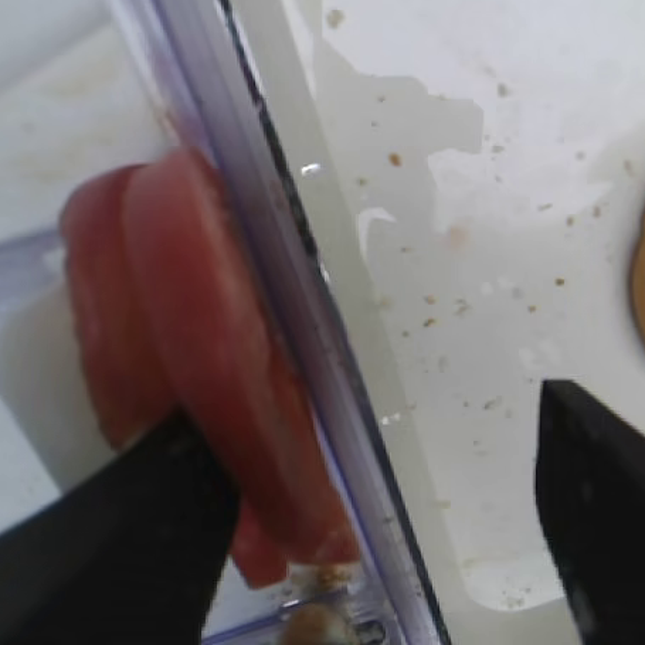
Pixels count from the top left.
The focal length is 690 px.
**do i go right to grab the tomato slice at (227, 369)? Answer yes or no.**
no

